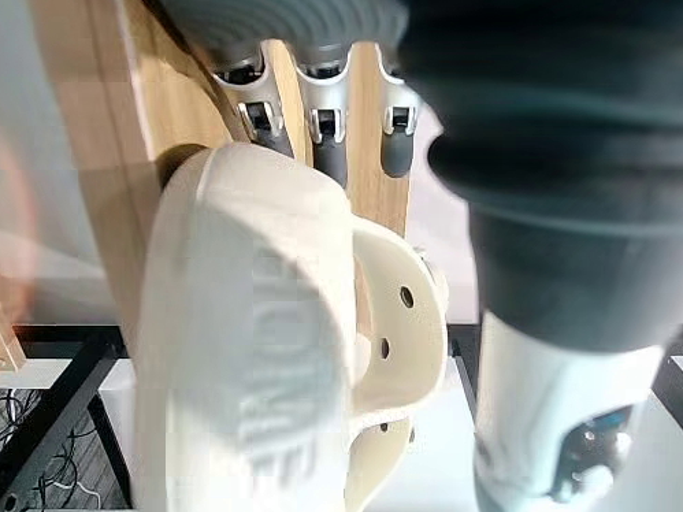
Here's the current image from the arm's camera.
What depth does the camera see the point at 123,299 at? Roughly is fine. Don't use digits.
nine centimetres
Need depth of the point at 608,119 from the camera. Roughly is fine. Don't use digits.
four centimetres
Would you say the point at 100,184 lies more than 3 centimetres from where the camera is? Reply YES or NO.
YES
What's the range from the camera to the point at 13,15? Roughly is fine. Don't use digits.
twenty-three centimetres
